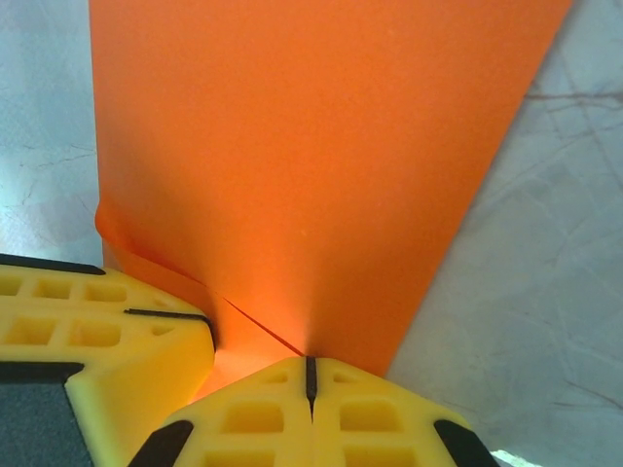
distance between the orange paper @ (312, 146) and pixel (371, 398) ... 4.8 cm
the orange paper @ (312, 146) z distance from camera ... 7.3 cm
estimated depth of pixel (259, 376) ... 8.0 cm
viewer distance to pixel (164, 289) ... 11.4 cm
